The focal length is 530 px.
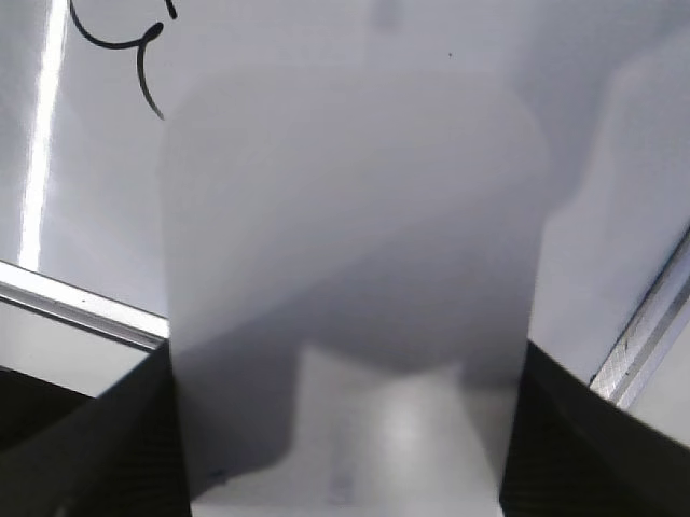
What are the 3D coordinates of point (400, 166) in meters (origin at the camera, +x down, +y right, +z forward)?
(-0.012, 0.009, 0.086)

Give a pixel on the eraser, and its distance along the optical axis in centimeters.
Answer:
(352, 269), 8.9 centimeters

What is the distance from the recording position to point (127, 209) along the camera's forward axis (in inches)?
8.82

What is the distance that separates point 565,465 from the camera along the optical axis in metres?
0.074

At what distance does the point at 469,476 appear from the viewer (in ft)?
0.333

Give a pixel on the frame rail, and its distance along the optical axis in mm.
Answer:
(76, 302), 241 mm

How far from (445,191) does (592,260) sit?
0.145 metres

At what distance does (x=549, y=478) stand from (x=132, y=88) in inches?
7.57

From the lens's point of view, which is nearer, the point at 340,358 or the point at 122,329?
the point at 340,358

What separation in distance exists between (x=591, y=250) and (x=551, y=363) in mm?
127

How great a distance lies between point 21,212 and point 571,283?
0.233m

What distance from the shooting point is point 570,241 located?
8.10 inches

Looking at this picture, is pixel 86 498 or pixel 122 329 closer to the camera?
pixel 86 498

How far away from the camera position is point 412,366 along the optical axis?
9.4cm

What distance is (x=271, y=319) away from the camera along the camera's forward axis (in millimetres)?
91

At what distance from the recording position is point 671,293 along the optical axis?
208 millimetres

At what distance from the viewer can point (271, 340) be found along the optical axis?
0.092 metres

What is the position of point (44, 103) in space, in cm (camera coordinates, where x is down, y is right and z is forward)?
(-5.3, -12.0, 21.1)

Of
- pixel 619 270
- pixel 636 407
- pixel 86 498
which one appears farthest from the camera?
pixel 636 407
